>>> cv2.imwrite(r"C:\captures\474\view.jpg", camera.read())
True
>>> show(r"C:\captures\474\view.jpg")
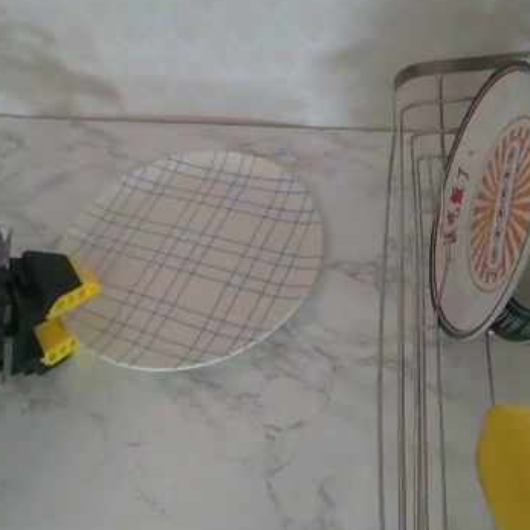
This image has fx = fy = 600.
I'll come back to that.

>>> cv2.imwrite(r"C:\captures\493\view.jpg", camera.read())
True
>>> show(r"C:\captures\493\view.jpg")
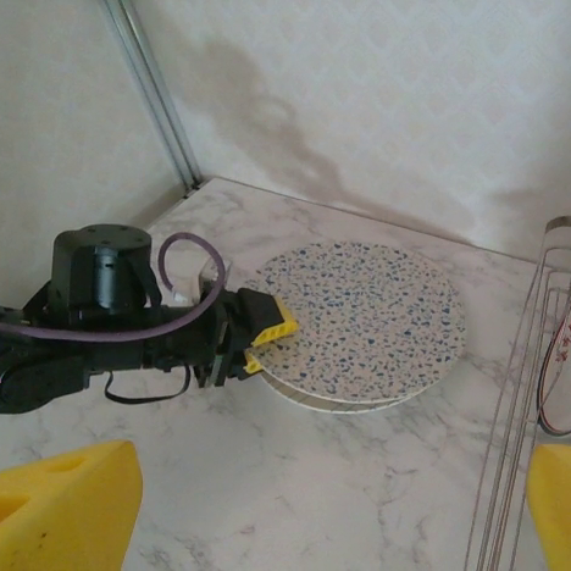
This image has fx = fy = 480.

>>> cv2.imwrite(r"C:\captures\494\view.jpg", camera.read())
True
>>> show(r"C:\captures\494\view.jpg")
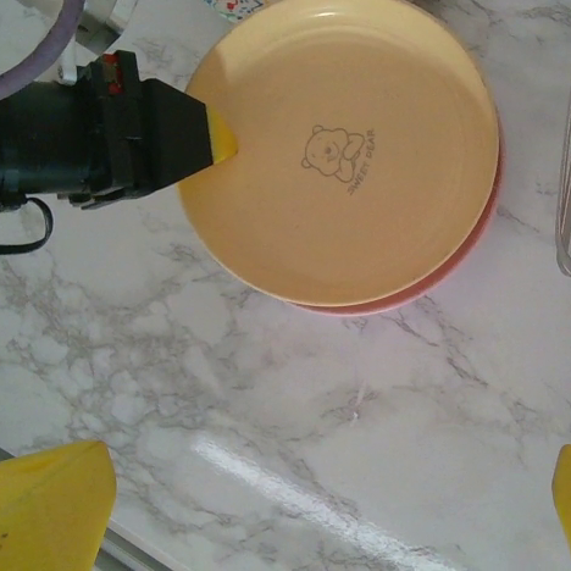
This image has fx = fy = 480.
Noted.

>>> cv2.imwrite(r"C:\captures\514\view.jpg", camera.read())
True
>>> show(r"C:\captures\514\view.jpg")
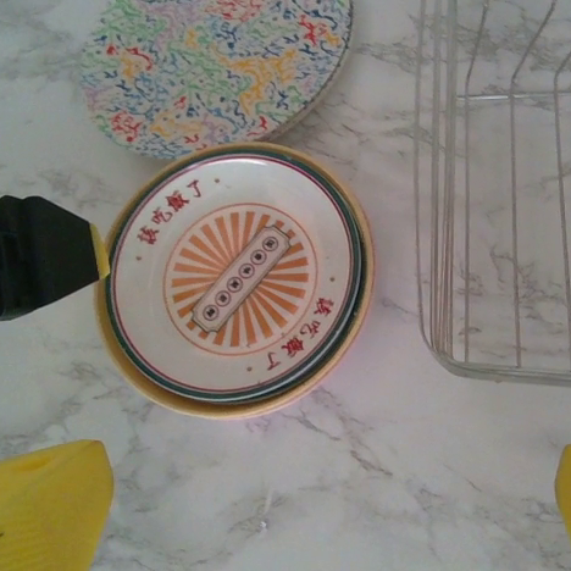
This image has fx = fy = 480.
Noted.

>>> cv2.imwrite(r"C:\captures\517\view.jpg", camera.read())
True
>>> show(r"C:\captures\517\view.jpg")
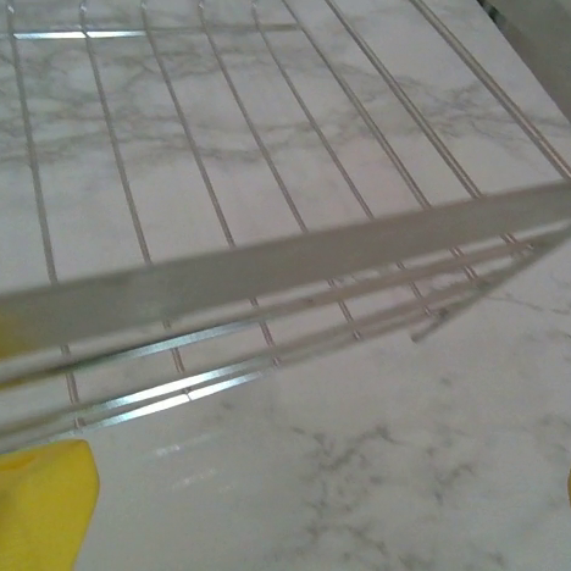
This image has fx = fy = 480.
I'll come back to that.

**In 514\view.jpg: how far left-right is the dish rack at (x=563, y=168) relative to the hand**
Right: 163 millimeters.

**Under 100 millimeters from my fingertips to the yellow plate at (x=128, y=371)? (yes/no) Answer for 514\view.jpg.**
No.

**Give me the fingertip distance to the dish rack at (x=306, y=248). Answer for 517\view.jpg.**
44 millimeters.

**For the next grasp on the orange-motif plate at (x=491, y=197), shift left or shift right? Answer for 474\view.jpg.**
Right.

